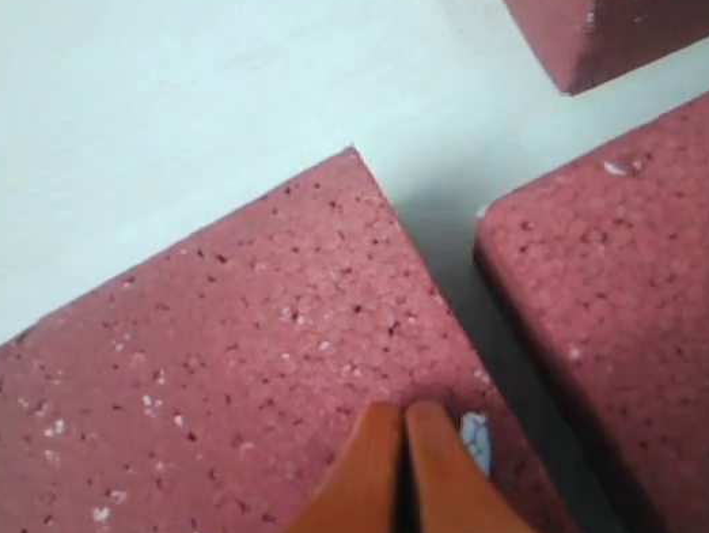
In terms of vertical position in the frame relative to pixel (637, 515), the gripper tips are further up.
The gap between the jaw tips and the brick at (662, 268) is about 6 centimetres.
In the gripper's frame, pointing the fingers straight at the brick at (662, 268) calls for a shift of 5 centimetres to the right and 3 centimetres up.
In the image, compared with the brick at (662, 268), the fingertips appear lower.
